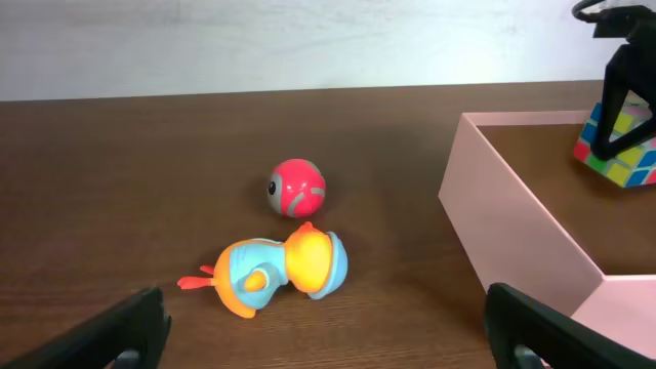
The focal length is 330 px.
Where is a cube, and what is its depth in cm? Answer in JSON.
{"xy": [617, 172], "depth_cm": 29.0}
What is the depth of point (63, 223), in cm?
33.8
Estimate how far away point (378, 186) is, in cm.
38.8
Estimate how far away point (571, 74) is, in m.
0.65
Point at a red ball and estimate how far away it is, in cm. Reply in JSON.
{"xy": [297, 189], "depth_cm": 31.0}
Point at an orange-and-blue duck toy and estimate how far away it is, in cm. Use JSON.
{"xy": [277, 272], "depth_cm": 24.1}
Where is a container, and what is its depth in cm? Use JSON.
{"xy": [513, 226], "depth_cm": 23.8}
